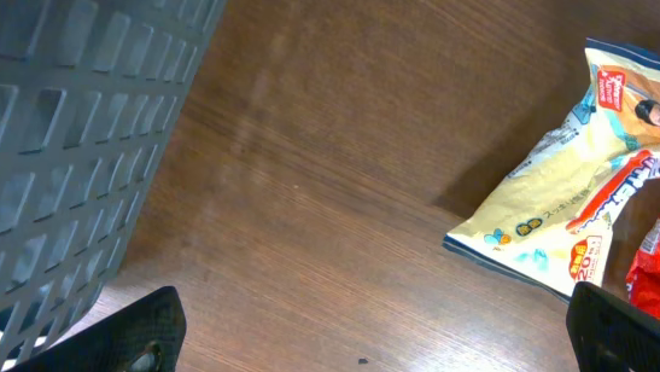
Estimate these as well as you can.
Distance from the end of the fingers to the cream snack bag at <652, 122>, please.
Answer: Around 227 mm to the cream snack bag at <652, 122>.
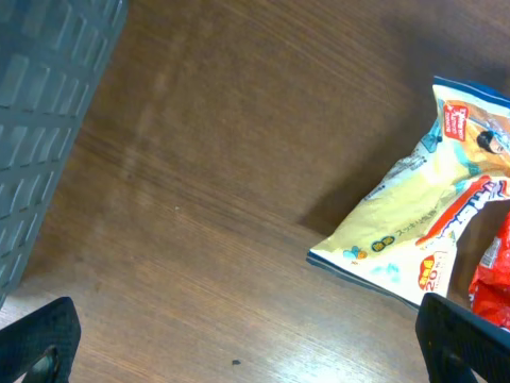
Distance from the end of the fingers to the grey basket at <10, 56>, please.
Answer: Around 159 mm to the grey basket at <10, 56>.
